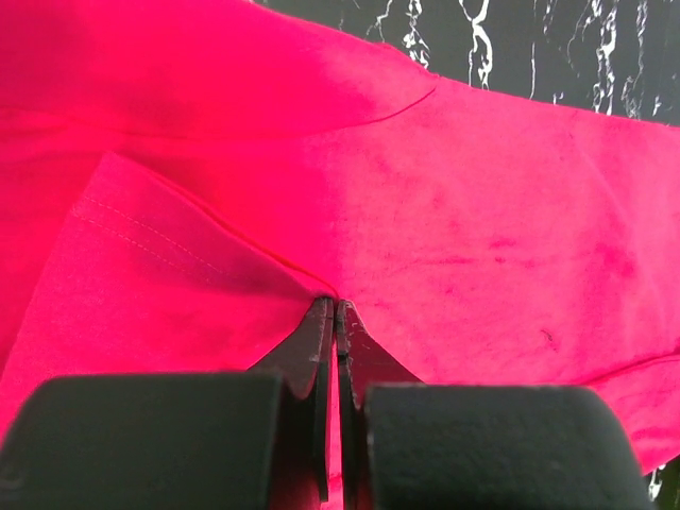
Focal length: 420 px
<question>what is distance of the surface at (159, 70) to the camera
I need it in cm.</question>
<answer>The depth is 14.4 centimetres.</answer>
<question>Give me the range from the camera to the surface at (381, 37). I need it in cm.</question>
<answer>Close to 22.3 centimetres.</answer>
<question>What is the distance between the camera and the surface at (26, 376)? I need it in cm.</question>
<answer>14.7 centimetres, roughly.</answer>
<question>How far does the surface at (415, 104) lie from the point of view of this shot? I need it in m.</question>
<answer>The surface at (415, 104) sits about 0.209 metres away.</answer>
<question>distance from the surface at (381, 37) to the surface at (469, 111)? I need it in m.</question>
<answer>My estimate is 0.063 metres.</answer>
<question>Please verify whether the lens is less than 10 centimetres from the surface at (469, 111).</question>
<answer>No.</answer>
